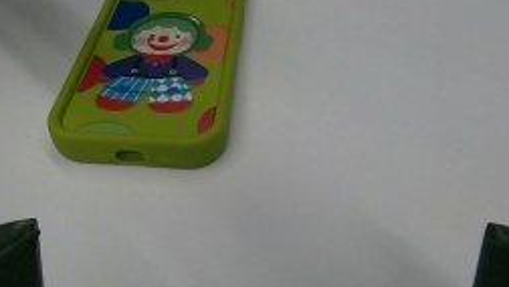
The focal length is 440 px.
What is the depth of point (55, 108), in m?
0.186
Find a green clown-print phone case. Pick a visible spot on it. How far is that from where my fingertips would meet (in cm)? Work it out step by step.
Where the fingertips would meet: at (246, 225), depth ≈ 11.2 cm
Green clown-print phone case: at (144, 100), depth ≈ 18.9 cm
Forward = object depth − fingertip depth = 18.9 − 11.2 = 7.7 cm
Right of the fingertips ≈ -3.8 cm
Down from the fingertips ≈ -4.9 cm
Total distance = √(forward² + right² + down²) = √(7.7² + (-3.8)² + (-4.9)²) = 9.9 cm
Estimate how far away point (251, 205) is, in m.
0.167
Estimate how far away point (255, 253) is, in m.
0.155
